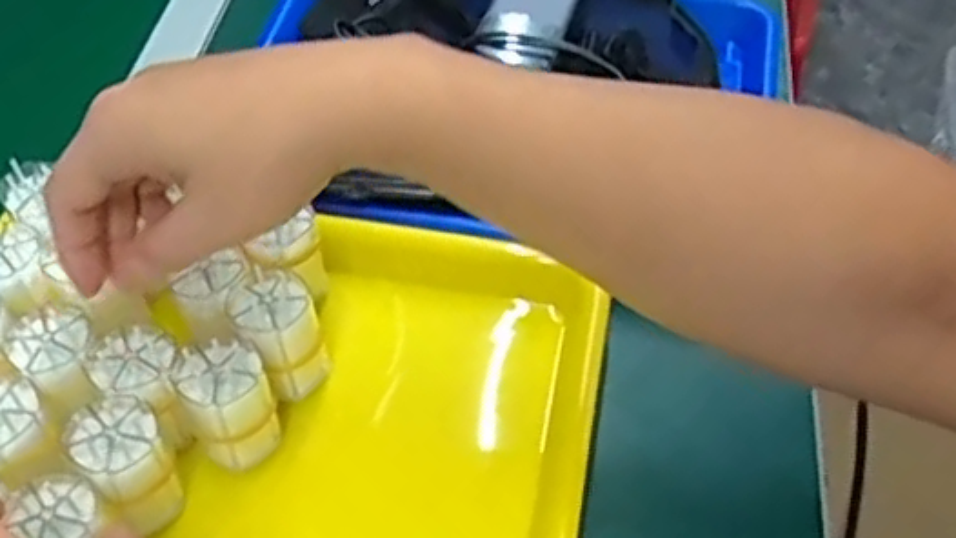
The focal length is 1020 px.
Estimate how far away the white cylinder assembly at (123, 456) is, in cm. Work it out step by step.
Opposite edges: (82, 407), (178, 515)
Actual size ~ 6.5 cm
Apparent size = sqrt((178 - 82)**2 + (515 - 407)**2) = 144 px
Depth = focal length * actual size / apparent size = 1020 * 6.5 / 144 = 46.0 cm
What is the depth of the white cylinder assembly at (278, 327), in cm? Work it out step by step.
Opposite edges: (248, 281), (315, 389)
Actual size ~ 6.2 cm
Apparent size = sqrt((315 - 248)**2 + (389 - 281)**2) = 127 px
Depth = focal length * actual size / apparent size = 1020 * 6.2 / 127 = 49.8 cm
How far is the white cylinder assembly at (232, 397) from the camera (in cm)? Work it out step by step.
Opposite edges: (204, 344), (250, 467)
Actual size ~ 6.2 cm
Apparent size = sqrt((250 - 204)**2 + (467 - 344)**2) = 131 px
Depth = focal length * actual size / apparent size = 1020 * 6.2 / 131 = 48.3 cm
